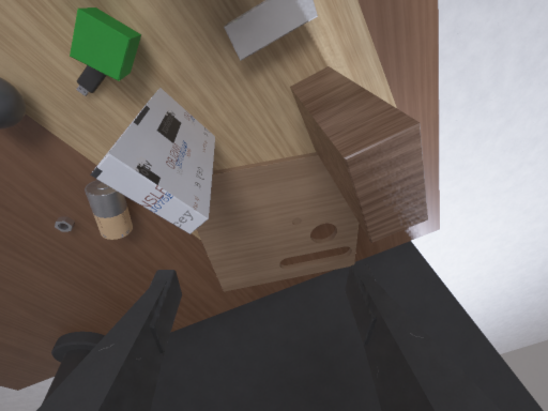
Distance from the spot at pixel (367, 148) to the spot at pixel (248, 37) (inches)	5.5 in
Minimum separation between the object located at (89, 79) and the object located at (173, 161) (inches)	1.4 in
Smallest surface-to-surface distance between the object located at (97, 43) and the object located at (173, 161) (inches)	0.9 in
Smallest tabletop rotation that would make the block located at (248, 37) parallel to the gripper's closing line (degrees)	26°
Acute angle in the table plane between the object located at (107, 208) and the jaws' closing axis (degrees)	83°
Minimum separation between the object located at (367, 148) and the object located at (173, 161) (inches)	3.5 in
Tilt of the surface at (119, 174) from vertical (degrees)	90°
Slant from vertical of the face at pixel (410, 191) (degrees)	90°
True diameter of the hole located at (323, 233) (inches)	1.6 in
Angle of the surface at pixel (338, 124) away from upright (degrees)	0°
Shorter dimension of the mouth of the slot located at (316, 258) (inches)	1.1 in
